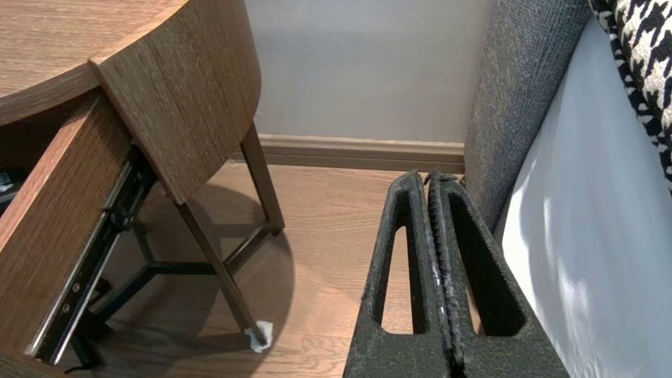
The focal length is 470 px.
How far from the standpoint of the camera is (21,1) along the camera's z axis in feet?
1.051

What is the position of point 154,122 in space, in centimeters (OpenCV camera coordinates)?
(-11.2, -4.1, 29.5)

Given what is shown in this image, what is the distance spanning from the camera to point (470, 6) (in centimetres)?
58.7

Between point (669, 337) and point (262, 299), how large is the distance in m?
0.752

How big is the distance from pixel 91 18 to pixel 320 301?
2.081 ft

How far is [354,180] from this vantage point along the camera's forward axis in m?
1.015

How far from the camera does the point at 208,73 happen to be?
0.318 meters

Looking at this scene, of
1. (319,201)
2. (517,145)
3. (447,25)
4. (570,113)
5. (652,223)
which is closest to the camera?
(652,223)

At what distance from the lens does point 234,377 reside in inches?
30.06

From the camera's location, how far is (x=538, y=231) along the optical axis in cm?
29.0

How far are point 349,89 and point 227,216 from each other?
384 millimetres

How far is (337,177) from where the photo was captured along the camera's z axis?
102.6 cm

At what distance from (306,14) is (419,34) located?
0.164m

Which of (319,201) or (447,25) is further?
(319,201)

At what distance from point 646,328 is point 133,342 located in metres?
0.832

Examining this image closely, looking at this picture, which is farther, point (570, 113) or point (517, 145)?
point (517, 145)

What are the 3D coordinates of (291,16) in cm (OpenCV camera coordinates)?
(-6.3, -25.0, 67.6)

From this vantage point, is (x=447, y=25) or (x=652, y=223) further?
(x=447, y=25)

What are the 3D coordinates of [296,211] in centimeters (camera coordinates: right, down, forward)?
(-8.1, 4.8, 97.4)

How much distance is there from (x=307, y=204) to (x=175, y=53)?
27.96 inches

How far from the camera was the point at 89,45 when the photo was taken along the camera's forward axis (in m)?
0.273

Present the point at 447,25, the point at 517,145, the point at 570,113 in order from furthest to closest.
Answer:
the point at 447,25 > the point at 517,145 > the point at 570,113

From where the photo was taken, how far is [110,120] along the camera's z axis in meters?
0.285
